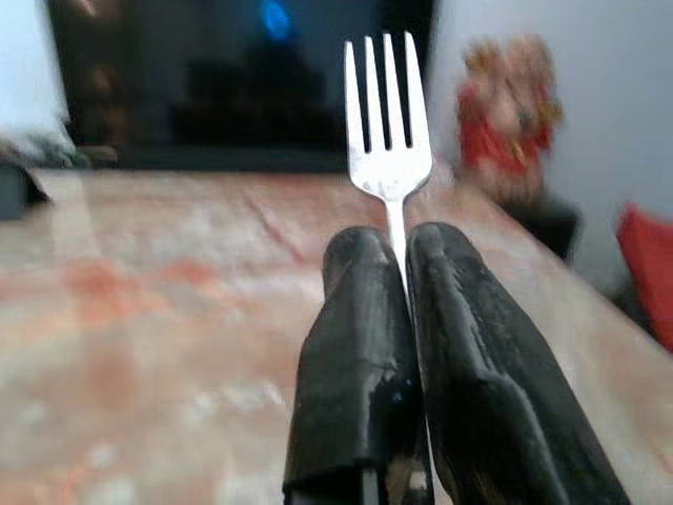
Query: Work out which of the surface at column 12, row 230 and the fork at column 390, row 173 is closer to the camera. Tell me briefly.
Result: The fork at column 390, row 173 is nearer.
Query: Say which is more distant from the camera: the surface at column 502, row 233 or the surface at column 323, row 316. Tell me briefly.
Result: I think the surface at column 502, row 233.
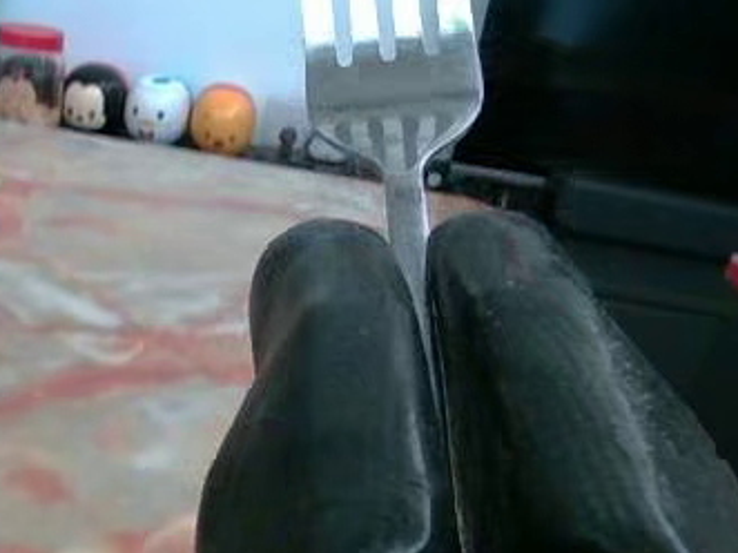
Query: Say which is more distant from the camera: the surface at column 435, row 5 or the surface at column 710, row 476. Tell me briefly.
Result: I think the surface at column 435, row 5.
